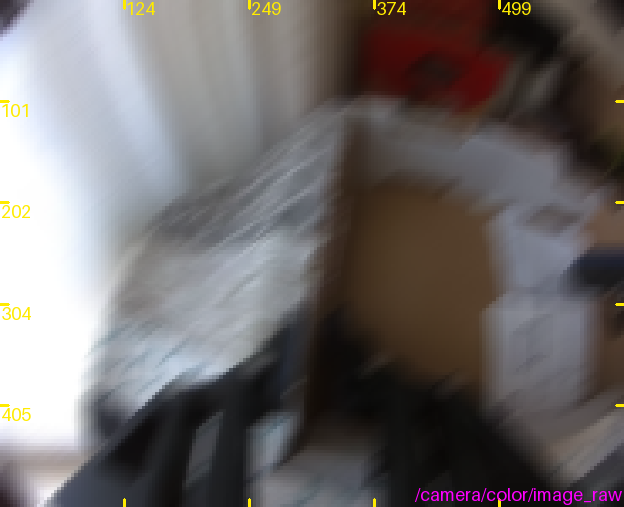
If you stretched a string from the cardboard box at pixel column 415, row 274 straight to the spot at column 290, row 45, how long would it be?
241 millimeters
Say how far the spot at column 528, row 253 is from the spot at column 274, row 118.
322 millimeters
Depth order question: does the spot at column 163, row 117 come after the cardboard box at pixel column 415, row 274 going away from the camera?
yep
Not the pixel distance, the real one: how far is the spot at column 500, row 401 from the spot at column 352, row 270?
123 millimeters
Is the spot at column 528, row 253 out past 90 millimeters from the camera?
yep
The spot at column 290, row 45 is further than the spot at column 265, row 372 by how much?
117 millimeters
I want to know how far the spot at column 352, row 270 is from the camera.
145 millimeters
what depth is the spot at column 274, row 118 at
301 millimeters
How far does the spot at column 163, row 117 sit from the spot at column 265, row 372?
292 millimeters
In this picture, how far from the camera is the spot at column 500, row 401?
96 millimeters
